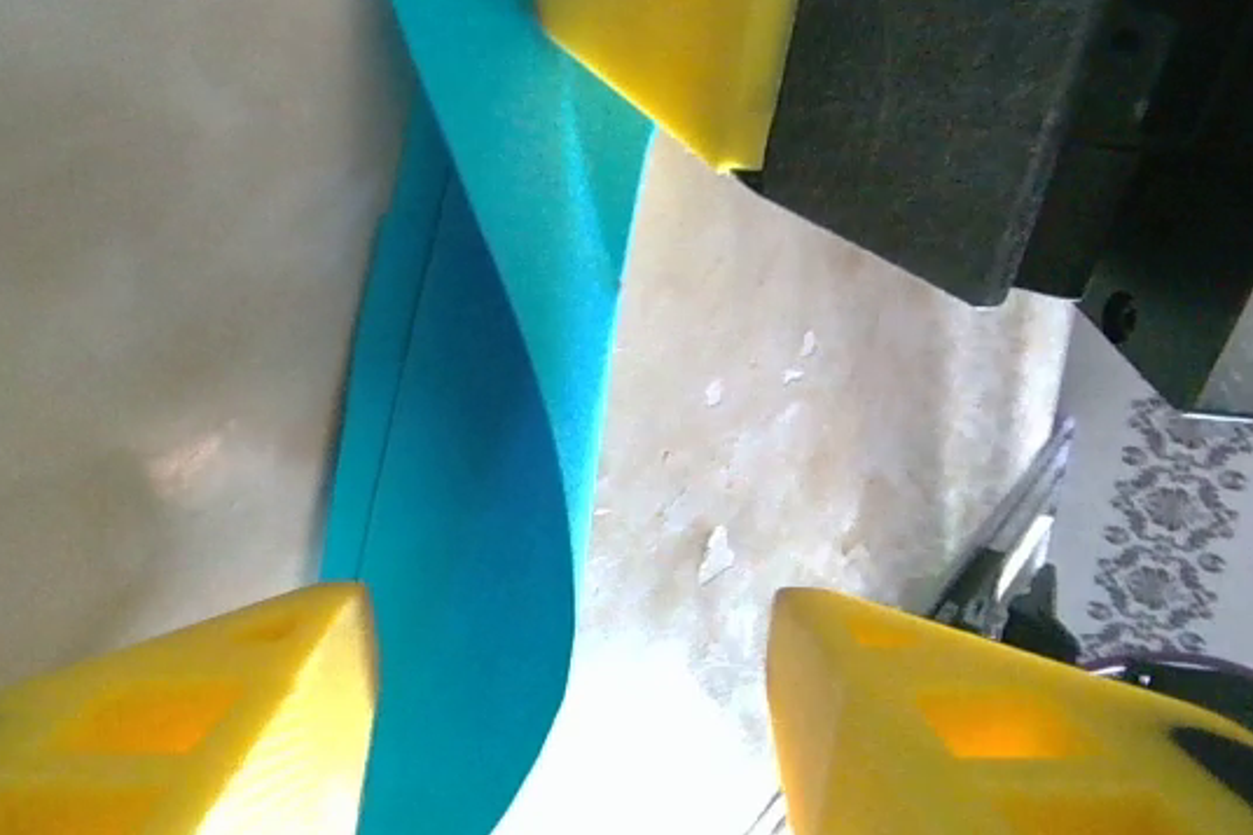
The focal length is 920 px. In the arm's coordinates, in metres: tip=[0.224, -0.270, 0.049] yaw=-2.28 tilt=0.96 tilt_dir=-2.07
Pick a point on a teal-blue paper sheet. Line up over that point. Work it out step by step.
Teal-blue paper sheet: at (464, 485)
Where the gripper would land: (334, 522)
Gap right in the image ≈ 0.017 m
Gap up in the image ≈ 0.000 m
Image right, in the arm's axes = (cos(yaw), sin(yaw)) = (cos(-2.28), sin(-2.28)) = (-0.651, -0.759)
Image up, in the arm's axes = (-sin(yaw), cos(yaw)) = (0.759, -0.651)
Move = gap right · image right + gap up · image up = 0.017 · (-0.651, -0.759) + 0.000 · (0.759, -0.651) = (-0.011, -0.013) m
Goal = tip + move = (0.224, -0.270) + (-0.011, -0.013) = (0.213, -0.283) m
Length of the move = √((-0.011)² + (-0.013)²) = 0.017 m
Lined up before moving (within 0.02 m)? 0.017 < 0.02, so yes
